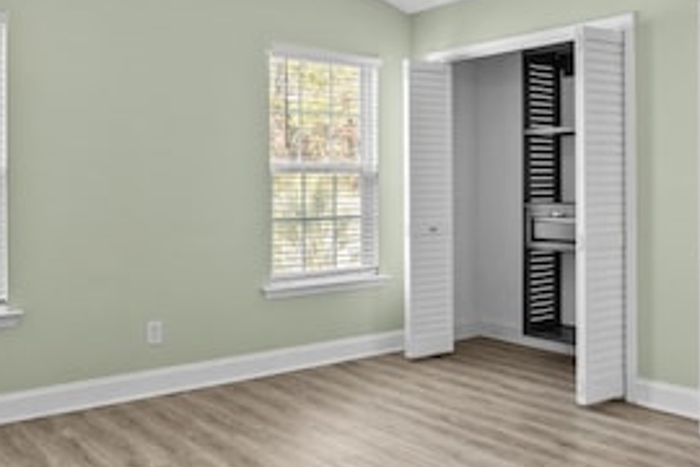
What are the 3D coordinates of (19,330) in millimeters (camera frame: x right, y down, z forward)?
(-1706, 495, 4442)

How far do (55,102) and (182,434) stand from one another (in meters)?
1.86

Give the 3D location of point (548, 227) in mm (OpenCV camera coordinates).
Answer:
(1409, -54, 6035)

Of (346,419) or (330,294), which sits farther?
(330,294)

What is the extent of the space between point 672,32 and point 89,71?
314cm

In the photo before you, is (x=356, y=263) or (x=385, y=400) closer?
(x=385, y=400)

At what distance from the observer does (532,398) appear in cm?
479

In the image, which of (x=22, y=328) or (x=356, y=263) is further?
(x=356, y=263)

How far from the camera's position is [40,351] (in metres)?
4.51

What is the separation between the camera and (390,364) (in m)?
5.66

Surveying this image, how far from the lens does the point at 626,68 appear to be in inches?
184

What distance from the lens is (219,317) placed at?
517 cm

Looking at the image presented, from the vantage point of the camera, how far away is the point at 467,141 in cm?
653

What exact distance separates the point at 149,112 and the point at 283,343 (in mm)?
1692

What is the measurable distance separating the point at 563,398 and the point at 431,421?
2.92 feet

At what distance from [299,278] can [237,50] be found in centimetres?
150

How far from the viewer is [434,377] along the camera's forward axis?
17.4 ft

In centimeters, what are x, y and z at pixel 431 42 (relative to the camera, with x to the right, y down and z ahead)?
(58, -135, 593)

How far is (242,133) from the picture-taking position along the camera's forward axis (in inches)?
205

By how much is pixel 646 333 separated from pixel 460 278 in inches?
80.2

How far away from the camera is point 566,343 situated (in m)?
5.92
